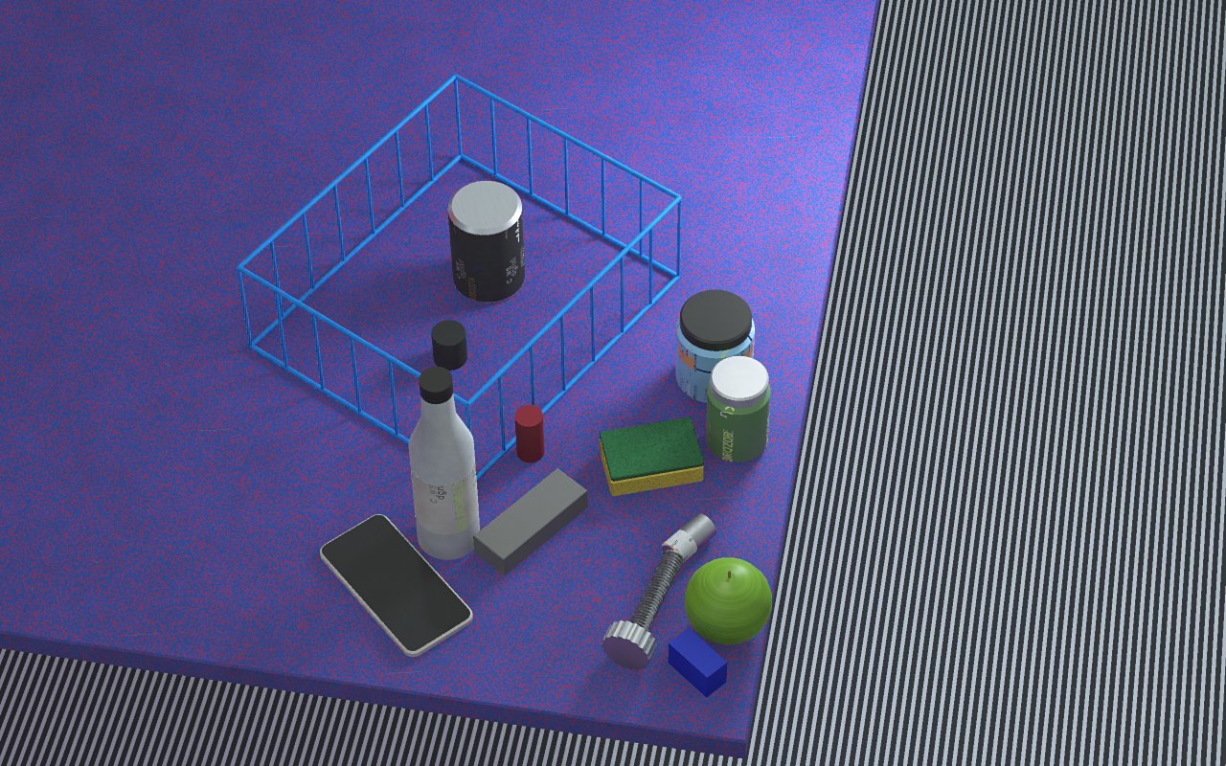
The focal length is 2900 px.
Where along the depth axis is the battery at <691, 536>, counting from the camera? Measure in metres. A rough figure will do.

approx. 2.7 m

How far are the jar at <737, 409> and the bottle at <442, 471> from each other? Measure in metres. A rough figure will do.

approx. 0.3 m

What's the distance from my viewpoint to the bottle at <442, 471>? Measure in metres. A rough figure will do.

approx. 2.6 m

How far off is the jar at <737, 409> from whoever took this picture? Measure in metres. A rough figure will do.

approx. 2.8 m

